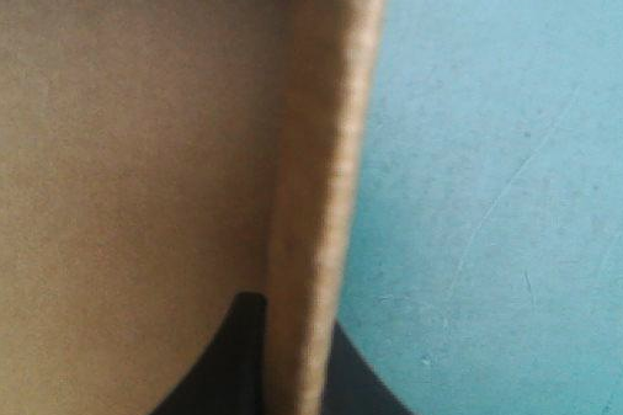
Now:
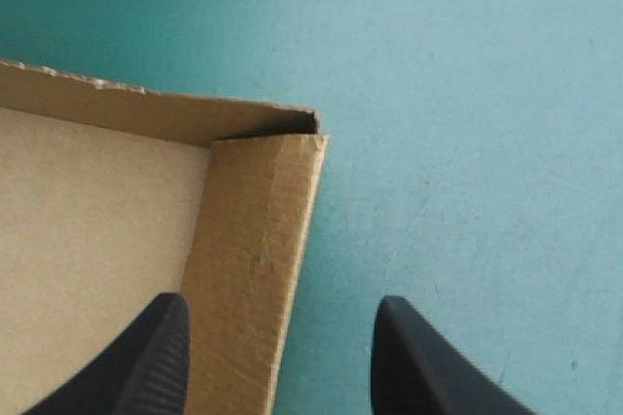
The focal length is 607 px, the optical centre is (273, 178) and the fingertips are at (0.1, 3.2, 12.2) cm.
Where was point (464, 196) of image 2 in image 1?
[581, 155]
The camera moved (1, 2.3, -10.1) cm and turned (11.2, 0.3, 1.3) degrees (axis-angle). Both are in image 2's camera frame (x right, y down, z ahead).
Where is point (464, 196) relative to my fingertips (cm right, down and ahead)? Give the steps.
Same point in image 1: (581, 155)
Lens distortion: small
Corrected for the turn = (581, 155) rotated by (-11.2, -0.3, -1.3) degrees = (581, 267)
Disparity in x = 581 - 464 = 117 px
Pixels from centre = 581 - 273 = 308 px
Depth = (focal length · move right - pixels from centre · move ahead) / disparity = (607 · 1 - 308 · (-10.1)) / 117 = (607 - (-3110.8)) / 117 = 3717.8 / 117 = 31.8 cm
Right of the camera = (x - centre x) · depth / focal length = (464 - 273) · 31.8 / 607 = 10.0 cm
Down from the camera = (y - centre y) · depth / focal length = (196 - 178) · 31.8 / 607 = 0.9 cm
From the fingertips = (right, down, depth) - fingertips = (10.0, 0.9, 31.8) - (0.1, 3.2, 12.2) = (9.9, -2.3, 19.6) cm
Between the fingers? no
